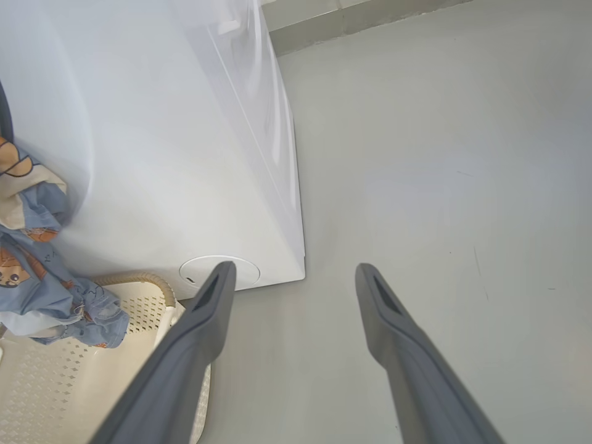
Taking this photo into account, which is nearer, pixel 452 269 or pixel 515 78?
pixel 452 269

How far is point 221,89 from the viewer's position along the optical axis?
22.4cm

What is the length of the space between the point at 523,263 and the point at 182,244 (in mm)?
399

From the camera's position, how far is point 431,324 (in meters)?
0.364

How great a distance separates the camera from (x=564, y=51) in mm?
560

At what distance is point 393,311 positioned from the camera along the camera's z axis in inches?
3.27

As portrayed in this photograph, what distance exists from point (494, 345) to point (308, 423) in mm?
223

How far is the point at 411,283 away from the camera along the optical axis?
1.306 feet

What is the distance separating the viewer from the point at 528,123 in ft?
1.608

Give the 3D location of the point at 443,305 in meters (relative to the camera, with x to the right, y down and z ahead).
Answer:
(0.177, 0.101, 0.372)

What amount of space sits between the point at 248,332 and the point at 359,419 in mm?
174

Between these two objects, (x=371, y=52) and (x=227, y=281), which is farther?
(x=371, y=52)

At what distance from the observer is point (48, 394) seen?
0.392m

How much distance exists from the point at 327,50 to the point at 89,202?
2.464ft

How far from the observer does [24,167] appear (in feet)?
0.755

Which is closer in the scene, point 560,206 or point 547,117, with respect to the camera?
point 560,206

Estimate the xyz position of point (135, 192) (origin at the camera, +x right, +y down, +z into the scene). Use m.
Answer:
(-0.132, -0.024, 0.246)
